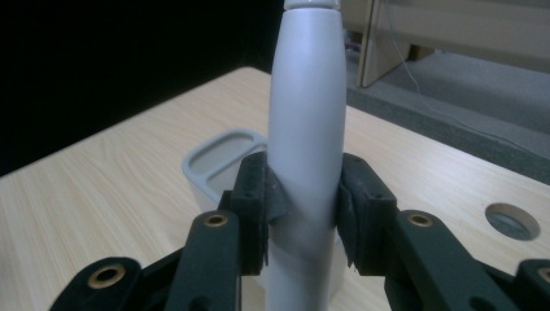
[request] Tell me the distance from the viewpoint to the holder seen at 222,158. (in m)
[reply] About 0.270 meters.
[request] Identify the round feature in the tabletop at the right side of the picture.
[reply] It is a round hole in the tabletop.
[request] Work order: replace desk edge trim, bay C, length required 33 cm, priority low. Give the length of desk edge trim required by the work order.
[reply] The required length is 33 cm.
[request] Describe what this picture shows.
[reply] A two-fingered gripper grasps a smooth, pale, upright cylindrical object above a light wood-grain table, with a grey container behind it and a carpeted floor in the background.
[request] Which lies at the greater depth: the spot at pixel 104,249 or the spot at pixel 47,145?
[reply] The spot at pixel 47,145.
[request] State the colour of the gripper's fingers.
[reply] The gripper's fingers are black.
